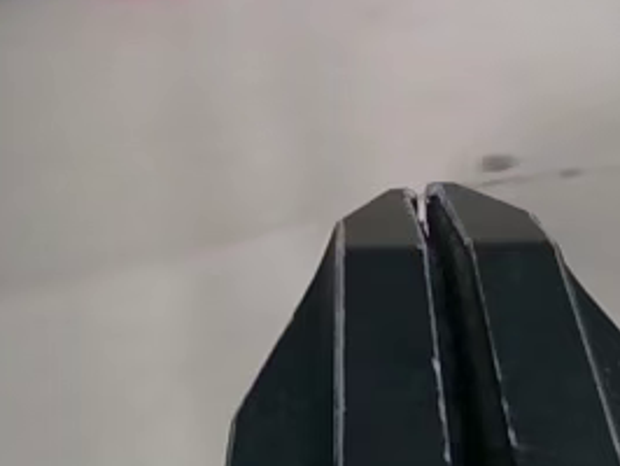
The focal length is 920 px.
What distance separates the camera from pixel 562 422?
6.2 cm

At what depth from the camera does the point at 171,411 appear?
116 mm

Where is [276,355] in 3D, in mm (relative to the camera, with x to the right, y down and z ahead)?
(-3, 9, 70)

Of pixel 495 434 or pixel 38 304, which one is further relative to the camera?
pixel 38 304

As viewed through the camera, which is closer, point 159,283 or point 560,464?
point 560,464

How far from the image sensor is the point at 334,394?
65mm

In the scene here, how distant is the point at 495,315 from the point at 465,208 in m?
0.023

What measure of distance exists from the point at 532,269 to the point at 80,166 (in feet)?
0.210

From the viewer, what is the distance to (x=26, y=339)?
11.6 centimetres

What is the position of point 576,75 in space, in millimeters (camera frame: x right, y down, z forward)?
(34, -20, 113)

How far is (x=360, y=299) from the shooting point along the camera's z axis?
0.235 feet

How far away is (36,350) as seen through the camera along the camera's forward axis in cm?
11.6

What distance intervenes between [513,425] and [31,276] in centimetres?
7.3

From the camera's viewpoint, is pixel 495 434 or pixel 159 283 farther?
pixel 159 283

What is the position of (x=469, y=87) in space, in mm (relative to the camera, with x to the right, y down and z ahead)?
(20, -19, 114)

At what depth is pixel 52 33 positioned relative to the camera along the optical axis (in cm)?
11.5

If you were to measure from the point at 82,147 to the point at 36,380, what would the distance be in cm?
3.0

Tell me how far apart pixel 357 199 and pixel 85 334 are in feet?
0.125

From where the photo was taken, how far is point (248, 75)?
11.5cm

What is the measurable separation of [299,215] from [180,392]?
0.027 meters

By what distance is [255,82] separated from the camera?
0.376ft
